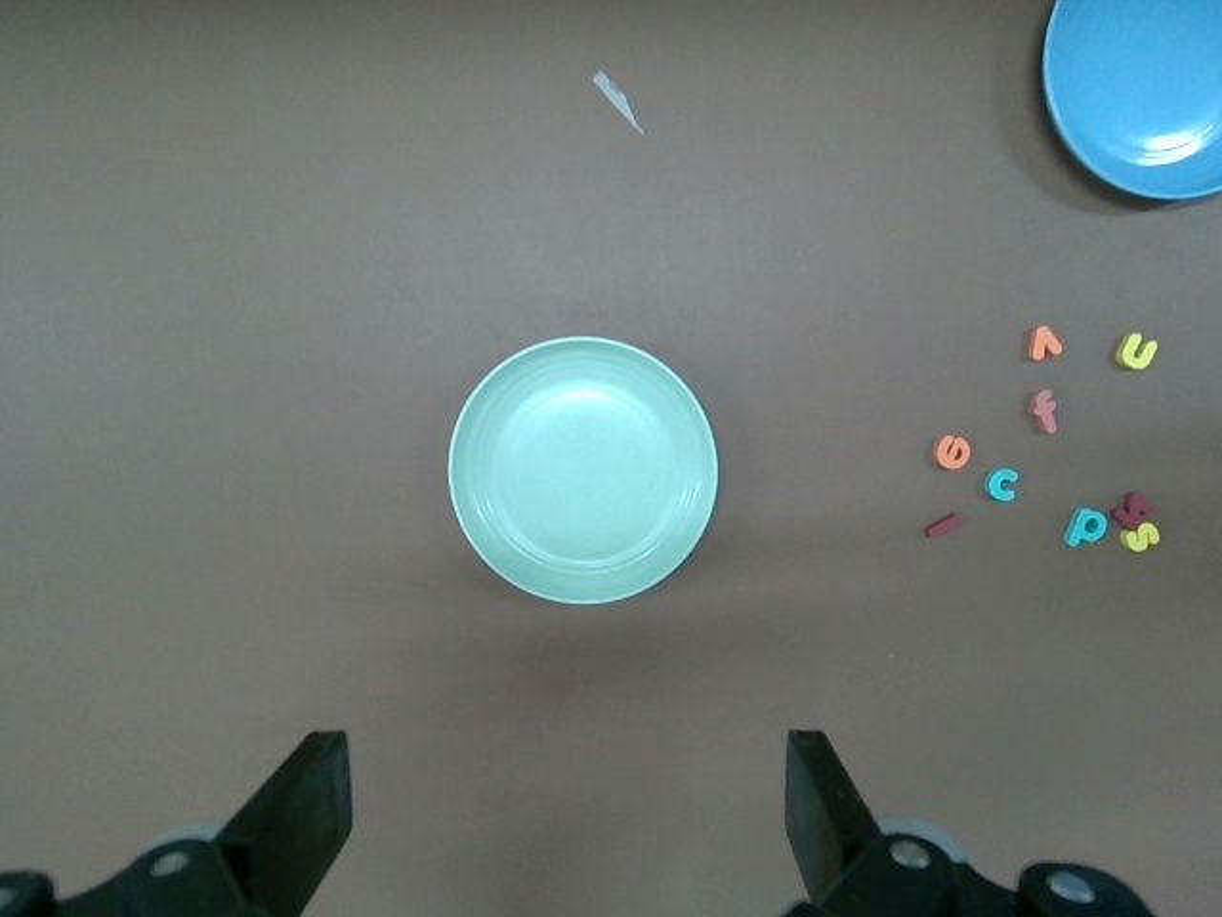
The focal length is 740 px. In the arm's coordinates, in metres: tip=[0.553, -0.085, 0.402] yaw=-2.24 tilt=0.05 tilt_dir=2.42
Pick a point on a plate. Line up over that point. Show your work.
Plate: at (583, 453)
Going straight down, the gripper lands at: (605, 477)
Offset right in the image ≈ -0.016 m
Offset up in the image ≈ 0.018 m
Image right, in the arm's axes = (cos(yaw), sin(yaw)) = (cos(-2.24), sin(-2.24)) = (-0.620, -0.784)
Image up, in the arm's axes = (-sin(yaw), cos(yaw)) = (0.784, -0.620)
Move = offset right * image right + offset up * image up = -0.016 * (-0.620, -0.784) + 0.018 * (0.784, -0.620) = (0.024, 0.001) m
Target = tip + move = (0.553, -0.085) + (0.024, 0.001) = (0.577, -0.084) m
Distance to move = sqrt(0.024^2 + 0.001^2) = 0.024 m
Lined up to begin with (within 0.02 m)? 0.024 >= 0.02, so no
